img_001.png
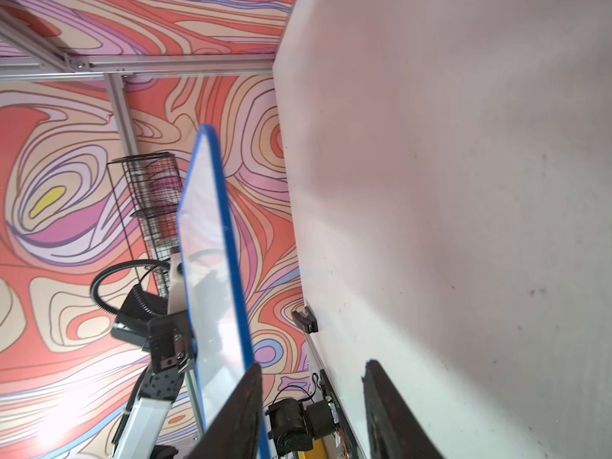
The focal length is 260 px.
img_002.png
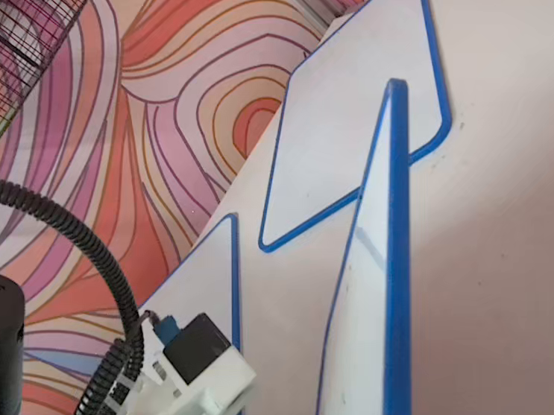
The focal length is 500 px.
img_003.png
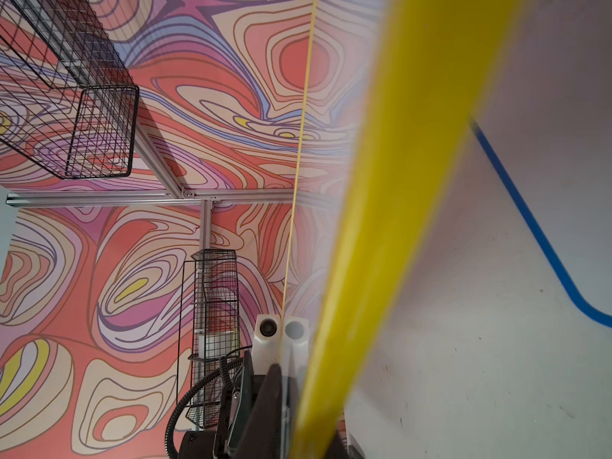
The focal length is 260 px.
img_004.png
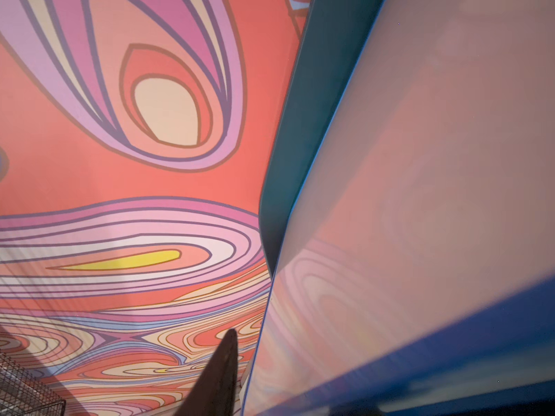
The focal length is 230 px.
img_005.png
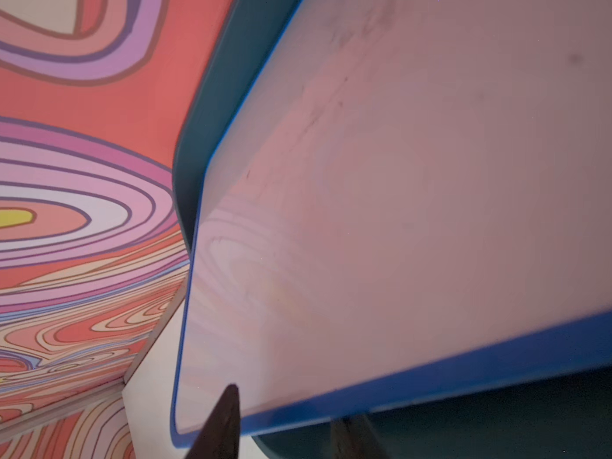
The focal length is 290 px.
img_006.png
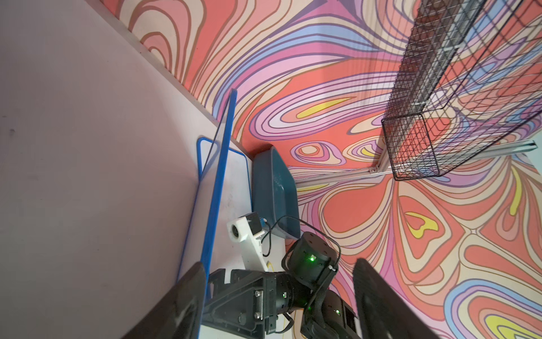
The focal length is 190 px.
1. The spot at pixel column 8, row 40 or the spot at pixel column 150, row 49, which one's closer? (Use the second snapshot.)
The spot at pixel column 8, row 40
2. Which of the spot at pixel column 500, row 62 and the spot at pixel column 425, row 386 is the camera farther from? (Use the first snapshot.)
The spot at pixel column 425, row 386
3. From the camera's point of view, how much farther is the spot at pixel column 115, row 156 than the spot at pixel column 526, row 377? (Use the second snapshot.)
About 420 millimetres
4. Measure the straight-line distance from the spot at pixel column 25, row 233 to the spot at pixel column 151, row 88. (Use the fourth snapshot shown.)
About 210 millimetres
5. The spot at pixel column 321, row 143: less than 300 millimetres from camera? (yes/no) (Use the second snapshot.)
No
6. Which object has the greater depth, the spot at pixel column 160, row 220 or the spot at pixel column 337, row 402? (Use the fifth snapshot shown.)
The spot at pixel column 160, row 220
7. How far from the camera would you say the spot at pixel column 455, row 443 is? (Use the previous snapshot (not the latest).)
About 116 millimetres
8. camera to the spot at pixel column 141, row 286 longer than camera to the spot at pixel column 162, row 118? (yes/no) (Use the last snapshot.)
No
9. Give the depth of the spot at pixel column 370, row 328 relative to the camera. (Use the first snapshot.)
About 340 millimetres
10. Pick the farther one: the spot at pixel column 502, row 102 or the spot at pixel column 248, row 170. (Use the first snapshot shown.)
The spot at pixel column 248, row 170
